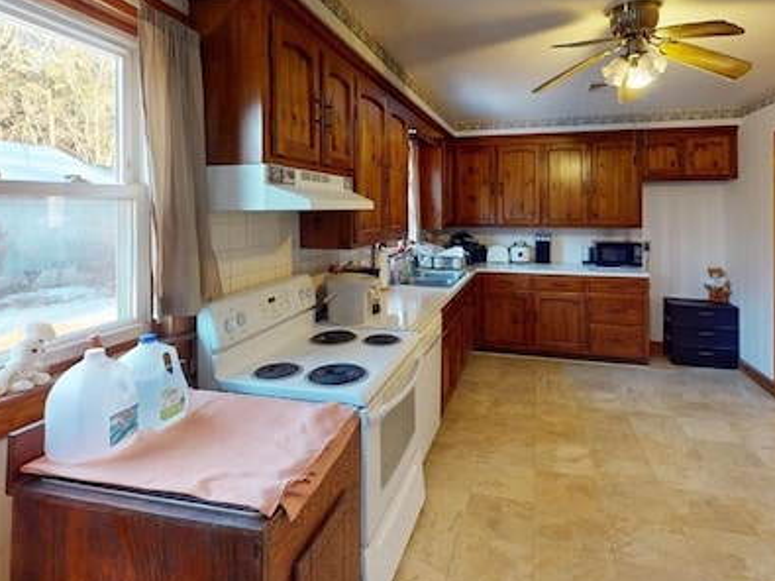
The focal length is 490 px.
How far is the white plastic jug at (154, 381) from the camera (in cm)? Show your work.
Opposite edges: (142, 334), (169, 425)
Real size: about 25.4 cm
Apparent size = sqrt((169 - 142)^2 + (425 - 334)^2) = 95 px
Distance = focal length * real size / apparent size = 490 * 25.4 / 95 = 131.0 cm
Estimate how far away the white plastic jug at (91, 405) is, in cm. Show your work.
Opposite edges: (91, 348), (91, 461)
Real size: about 26.2 cm
Apparent size = 461 - 348 = 113 px
Distance = focal length * real size / apparent size = 490 * 26.2 / 113 = 113.6 cm
